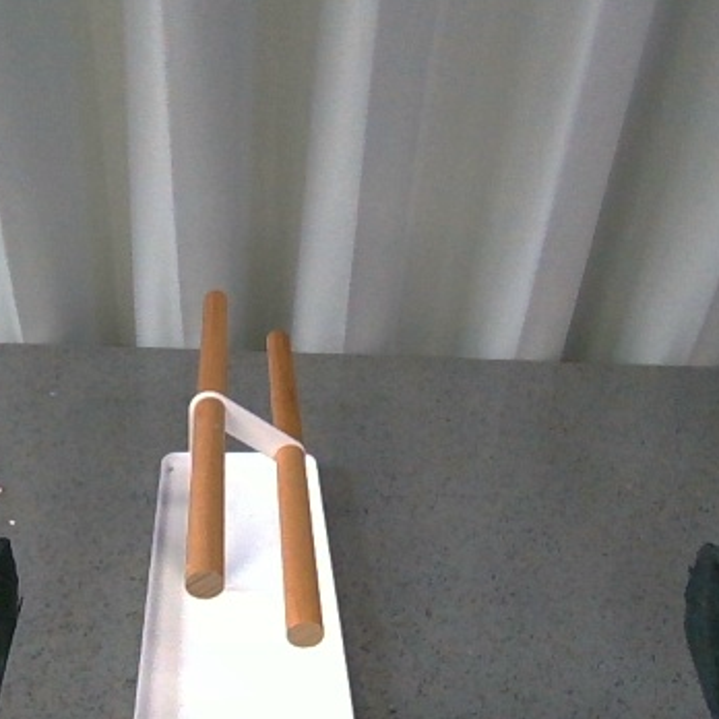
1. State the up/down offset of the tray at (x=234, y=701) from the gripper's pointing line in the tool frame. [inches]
10.5 inches down.
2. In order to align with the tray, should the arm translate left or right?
Left.
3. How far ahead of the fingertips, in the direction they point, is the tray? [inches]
Around 8.1 inches.
